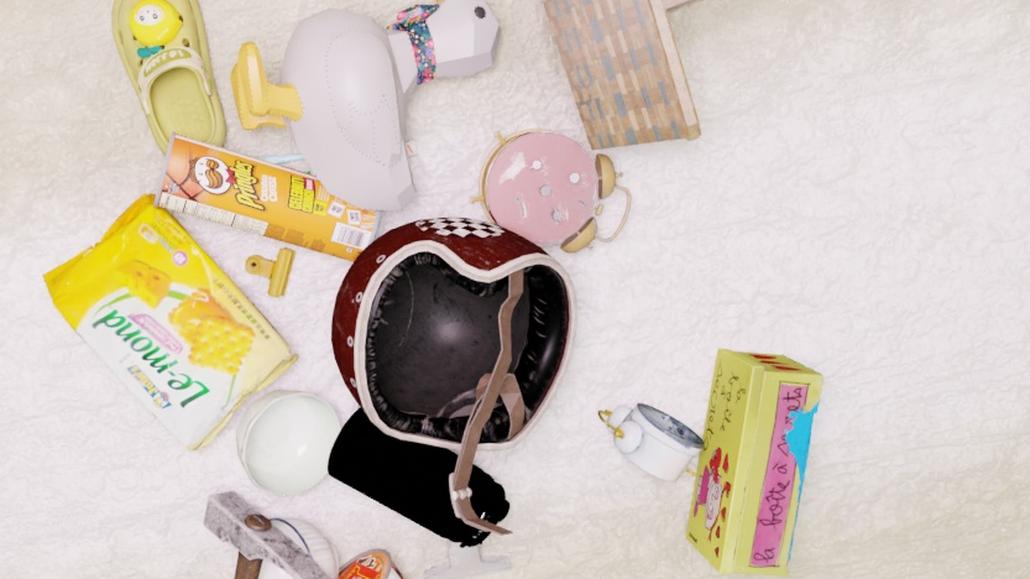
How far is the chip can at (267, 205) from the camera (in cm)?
113.7
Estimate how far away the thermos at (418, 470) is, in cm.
120.6
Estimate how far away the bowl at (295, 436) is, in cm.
121.3
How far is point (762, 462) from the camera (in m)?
1.150
